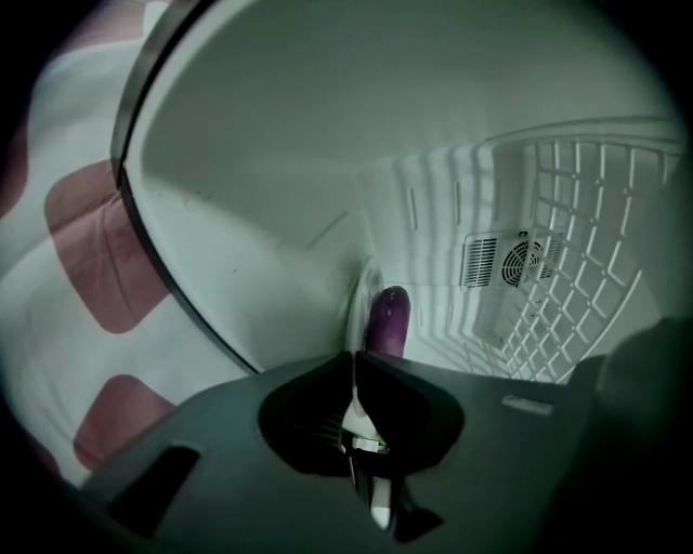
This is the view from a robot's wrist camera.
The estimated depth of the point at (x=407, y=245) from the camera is twenty-three centimetres.
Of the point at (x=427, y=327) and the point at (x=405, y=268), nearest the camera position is the point at (x=405, y=268).
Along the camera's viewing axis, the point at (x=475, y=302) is twenty-six centimetres out.
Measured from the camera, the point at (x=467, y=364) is twenty-six centimetres away.
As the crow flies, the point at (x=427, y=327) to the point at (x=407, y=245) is nineteen centimetres.
